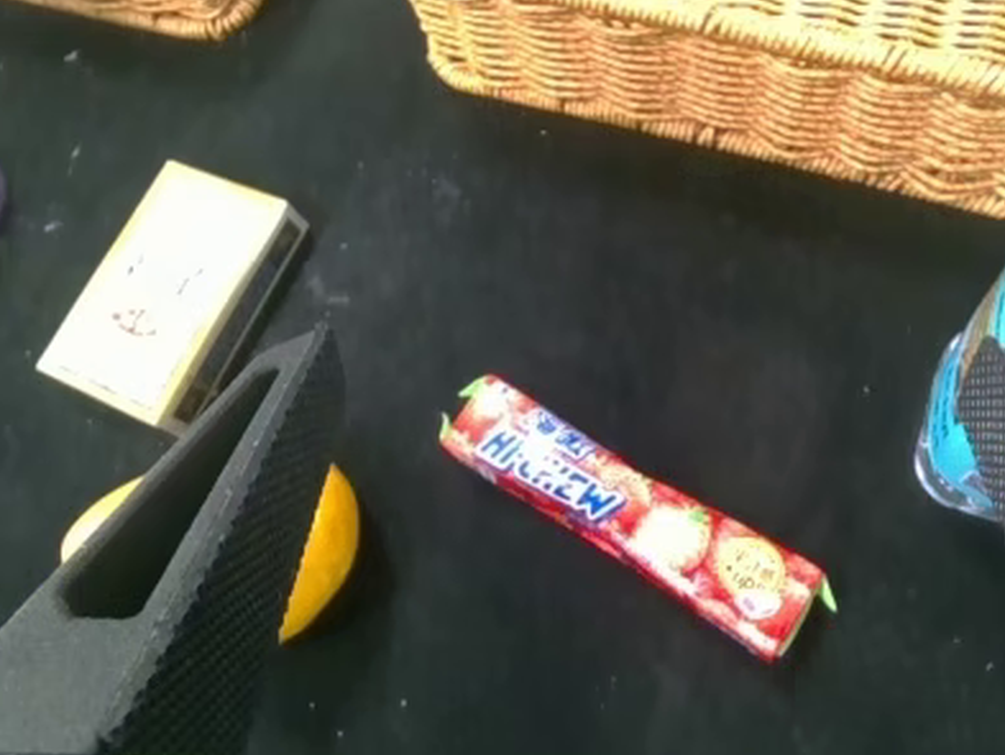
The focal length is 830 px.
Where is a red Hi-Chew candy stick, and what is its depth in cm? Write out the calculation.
Pixel: (635, 515)
Opposite edges: (461, 397), (803, 621)
Span in the image = sqrt((803 - 461)**2 + (621 - 397)**2) = 409 px
Real span ~ 12.9 cm
Depth = focal length * real span / span in the image = 830 * 12.9 / 409 = 26.2 cm
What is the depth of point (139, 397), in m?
0.30
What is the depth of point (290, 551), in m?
0.10
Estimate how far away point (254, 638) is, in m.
0.09
